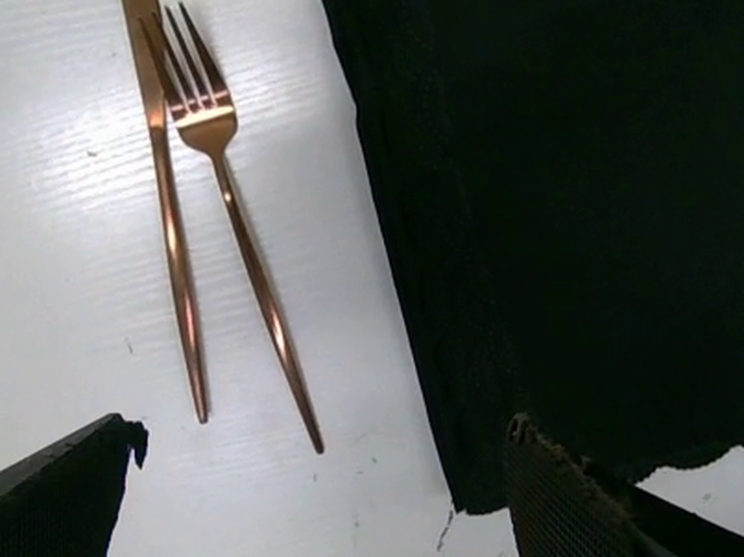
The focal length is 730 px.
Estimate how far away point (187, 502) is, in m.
0.381
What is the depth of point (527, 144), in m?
0.318
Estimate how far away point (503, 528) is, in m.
0.391
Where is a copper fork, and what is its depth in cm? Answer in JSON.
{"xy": [200, 100], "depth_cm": 31.1}
